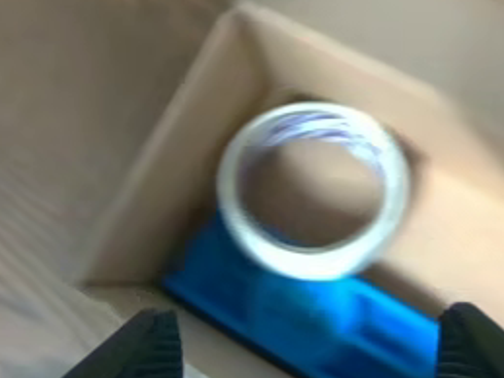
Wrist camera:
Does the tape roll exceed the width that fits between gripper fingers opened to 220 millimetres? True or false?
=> false
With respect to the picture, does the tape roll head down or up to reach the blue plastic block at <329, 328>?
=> down
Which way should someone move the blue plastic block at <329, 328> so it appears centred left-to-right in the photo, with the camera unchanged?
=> left
